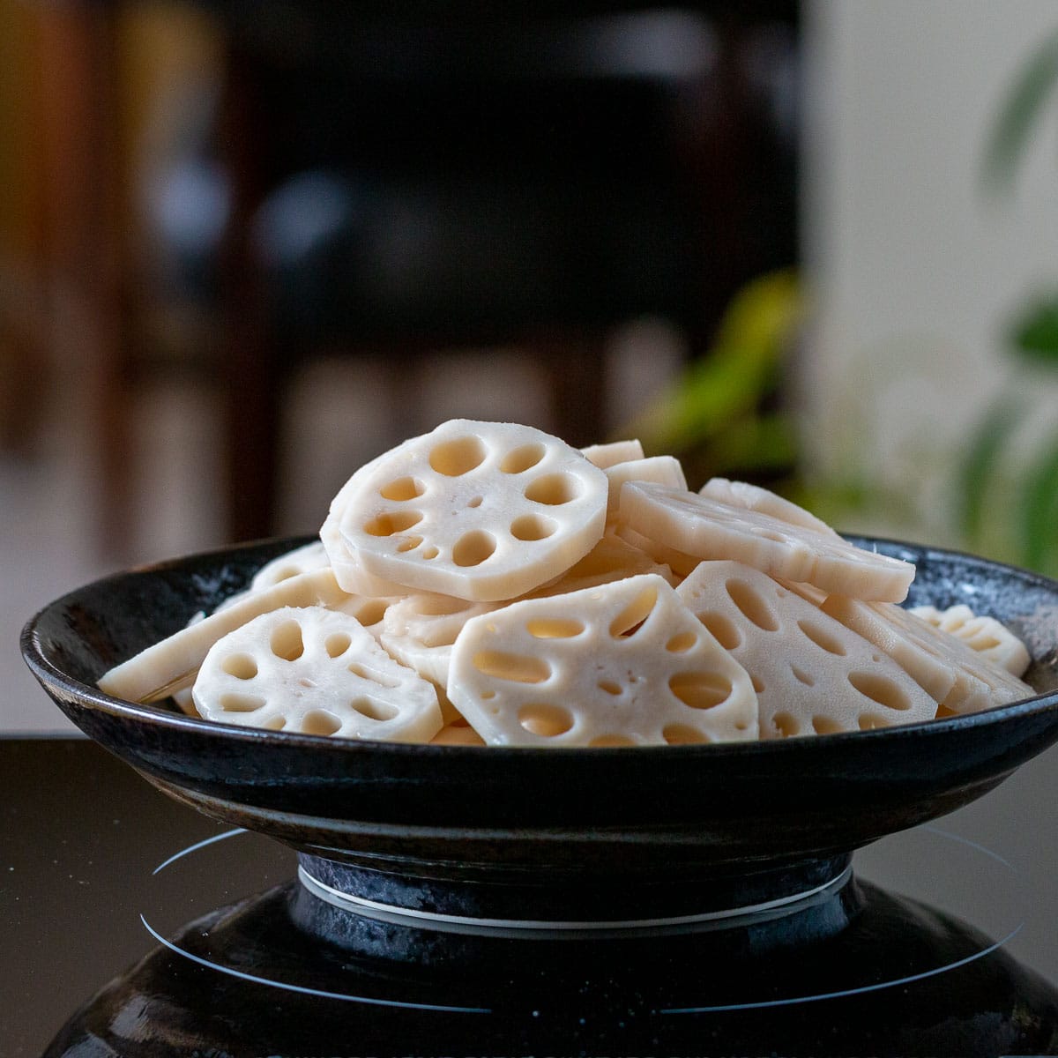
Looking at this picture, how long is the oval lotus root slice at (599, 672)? approximately 6.2 centimeters
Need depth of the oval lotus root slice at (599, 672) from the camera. approximately 51.4 centimeters
